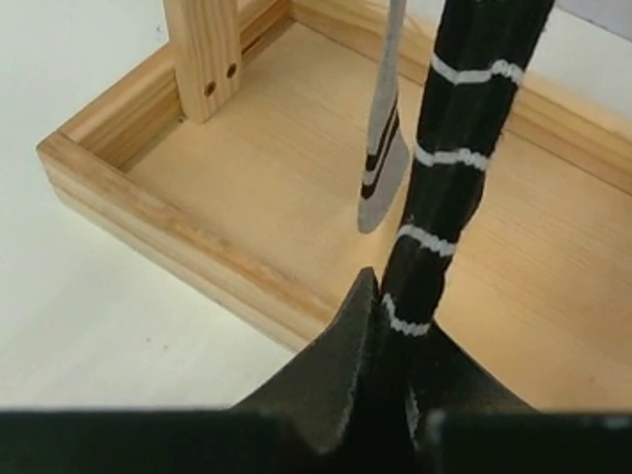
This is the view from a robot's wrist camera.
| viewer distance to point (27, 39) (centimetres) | 51.7 |
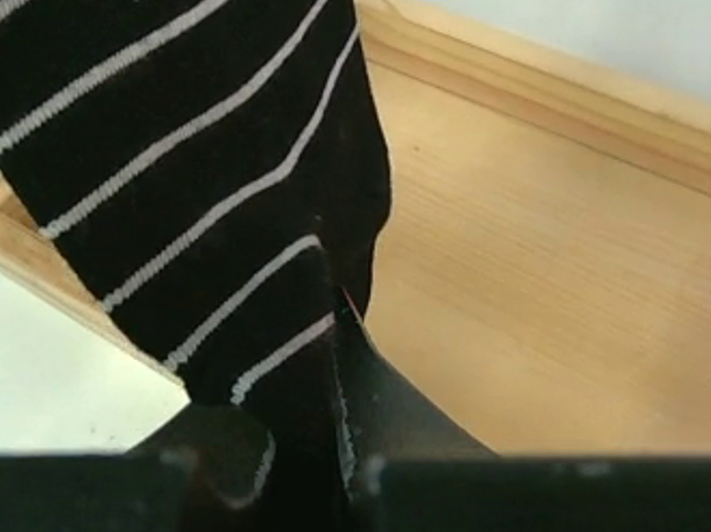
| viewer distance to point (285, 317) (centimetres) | 10.9 |
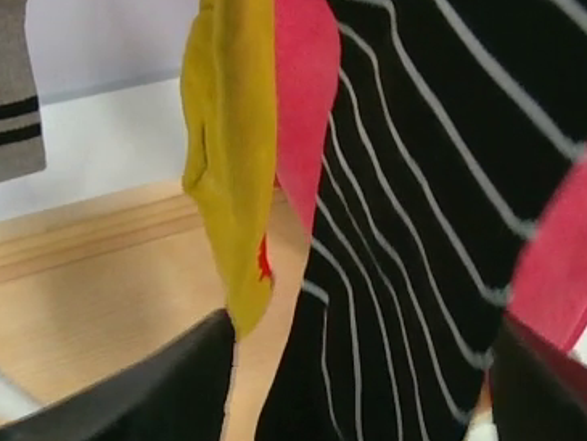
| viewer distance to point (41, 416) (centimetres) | 9.0 |
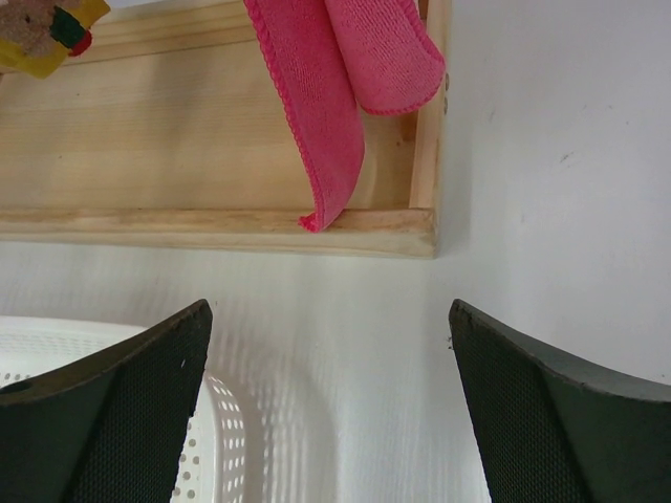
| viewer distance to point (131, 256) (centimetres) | 36.7 |
